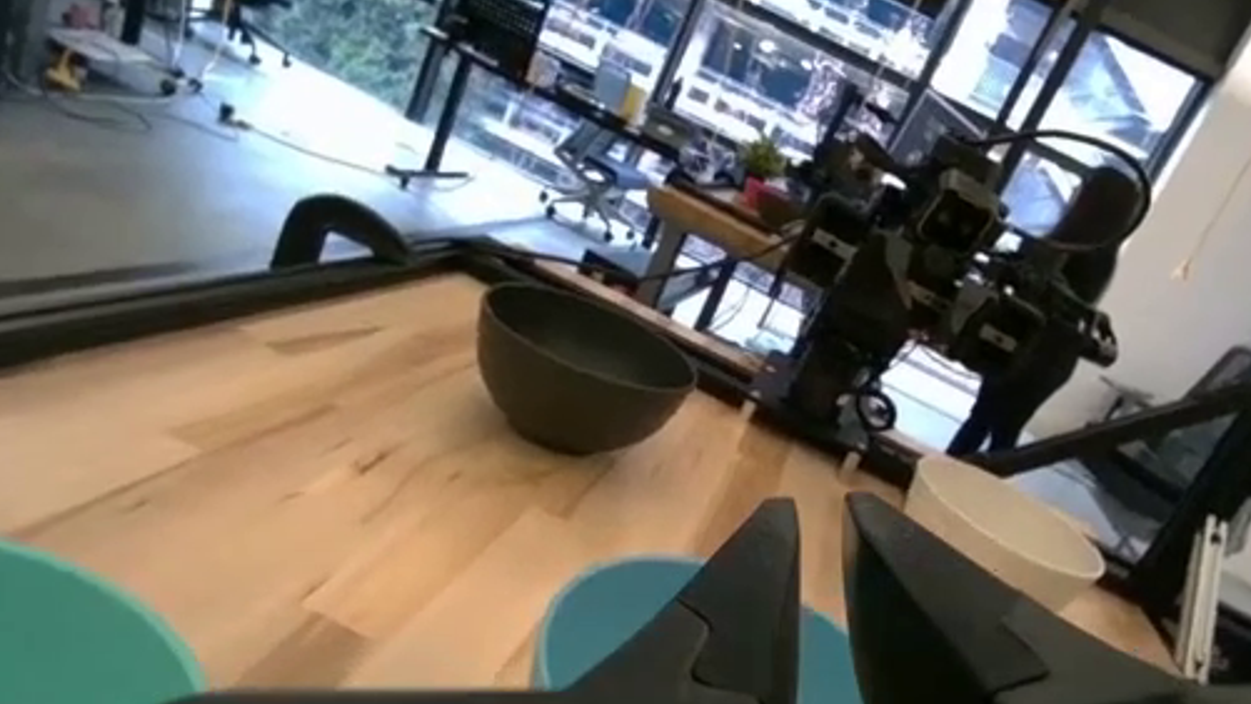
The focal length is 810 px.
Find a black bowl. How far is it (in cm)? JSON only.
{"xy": [588, 378], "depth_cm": 47.7}
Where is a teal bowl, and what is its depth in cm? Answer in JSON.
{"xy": [610, 602], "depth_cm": 29.1}
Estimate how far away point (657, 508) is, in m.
0.524
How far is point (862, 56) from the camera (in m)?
4.299
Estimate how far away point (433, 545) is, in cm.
39.0
